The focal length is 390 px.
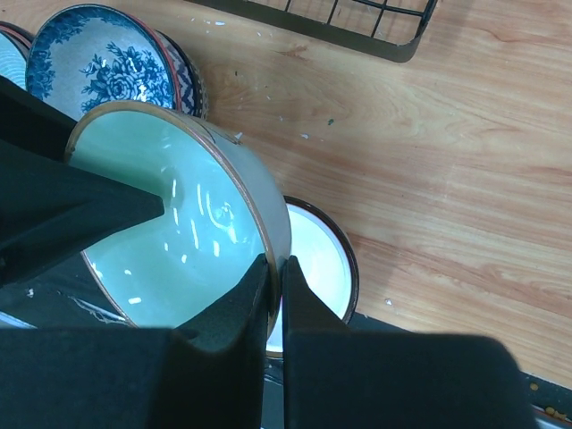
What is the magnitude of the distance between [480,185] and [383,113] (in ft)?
0.32

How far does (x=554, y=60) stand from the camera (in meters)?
0.28

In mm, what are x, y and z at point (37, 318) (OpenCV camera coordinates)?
(-283, 118, 440)

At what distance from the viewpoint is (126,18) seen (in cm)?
25.2

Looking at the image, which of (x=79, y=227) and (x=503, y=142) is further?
(x=503, y=142)

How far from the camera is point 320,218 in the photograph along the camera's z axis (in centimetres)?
27.2

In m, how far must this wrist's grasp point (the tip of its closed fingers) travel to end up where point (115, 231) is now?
0.09

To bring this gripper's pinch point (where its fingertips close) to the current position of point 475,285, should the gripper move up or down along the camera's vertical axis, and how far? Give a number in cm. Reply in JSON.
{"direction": "down", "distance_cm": 4.1}

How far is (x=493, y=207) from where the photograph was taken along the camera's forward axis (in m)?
0.30

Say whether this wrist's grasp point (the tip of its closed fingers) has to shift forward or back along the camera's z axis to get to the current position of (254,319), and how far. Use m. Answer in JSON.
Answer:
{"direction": "back", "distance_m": 0.061}

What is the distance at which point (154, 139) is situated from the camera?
169mm

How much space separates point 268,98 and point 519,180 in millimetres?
217

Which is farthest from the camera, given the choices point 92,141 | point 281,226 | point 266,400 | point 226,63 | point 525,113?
point 226,63

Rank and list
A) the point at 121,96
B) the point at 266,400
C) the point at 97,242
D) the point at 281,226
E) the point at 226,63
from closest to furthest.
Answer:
the point at 266,400, the point at 281,226, the point at 97,242, the point at 121,96, the point at 226,63

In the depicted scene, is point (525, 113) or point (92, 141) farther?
point (525, 113)

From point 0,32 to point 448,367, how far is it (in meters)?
0.39

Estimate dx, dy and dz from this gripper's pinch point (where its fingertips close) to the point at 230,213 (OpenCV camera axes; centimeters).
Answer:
(-2.3, -1.9, 3.4)

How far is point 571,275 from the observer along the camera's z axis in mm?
298

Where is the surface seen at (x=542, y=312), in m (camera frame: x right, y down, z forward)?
(0.209, 0.080, 0.307)

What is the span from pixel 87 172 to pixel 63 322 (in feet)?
1.11

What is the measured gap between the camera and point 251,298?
0.10 m

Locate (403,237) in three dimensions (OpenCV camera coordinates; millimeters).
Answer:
(101, 19, 327)

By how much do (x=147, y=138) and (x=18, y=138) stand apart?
0.06m

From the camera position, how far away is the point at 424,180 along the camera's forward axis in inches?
12.41

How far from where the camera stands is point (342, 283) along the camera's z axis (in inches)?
10.83

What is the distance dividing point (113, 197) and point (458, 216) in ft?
0.85

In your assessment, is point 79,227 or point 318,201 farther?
point 318,201
